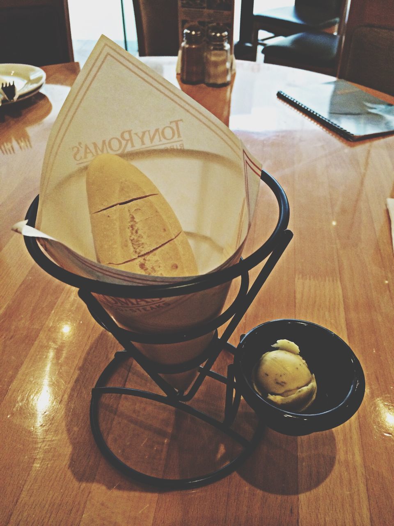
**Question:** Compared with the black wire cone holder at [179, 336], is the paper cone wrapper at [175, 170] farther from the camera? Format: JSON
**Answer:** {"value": true}

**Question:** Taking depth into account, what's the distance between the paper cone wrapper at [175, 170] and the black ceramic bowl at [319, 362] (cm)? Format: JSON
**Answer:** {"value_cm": 16.6}

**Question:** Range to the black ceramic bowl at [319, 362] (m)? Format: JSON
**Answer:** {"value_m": 0.449}

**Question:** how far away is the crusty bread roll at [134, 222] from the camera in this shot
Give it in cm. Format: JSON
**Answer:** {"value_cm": 43.2}

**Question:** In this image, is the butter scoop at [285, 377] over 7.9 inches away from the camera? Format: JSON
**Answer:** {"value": true}

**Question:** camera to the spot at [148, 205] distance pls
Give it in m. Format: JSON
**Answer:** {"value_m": 0.439}

